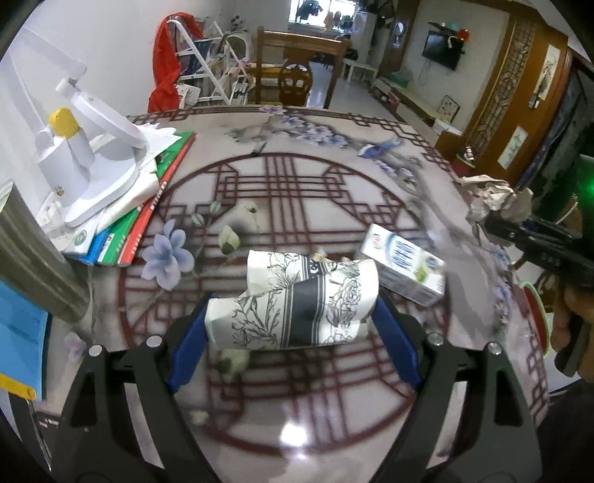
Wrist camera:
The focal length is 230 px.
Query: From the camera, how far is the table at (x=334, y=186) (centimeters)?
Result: Roughly 35.6 centimeters.
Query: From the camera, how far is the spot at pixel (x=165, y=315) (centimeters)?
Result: Roughly 20.0 centimeters.
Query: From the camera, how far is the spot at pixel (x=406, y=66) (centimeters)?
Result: Roughly 267.4 centimeters.
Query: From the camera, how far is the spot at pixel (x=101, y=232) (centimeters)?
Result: Roughly 21.4 centimeters.
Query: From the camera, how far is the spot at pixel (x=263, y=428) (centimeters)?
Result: Roughly 14.8 centimeters.
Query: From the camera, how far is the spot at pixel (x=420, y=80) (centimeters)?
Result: Roughly 246.5 centimeters.
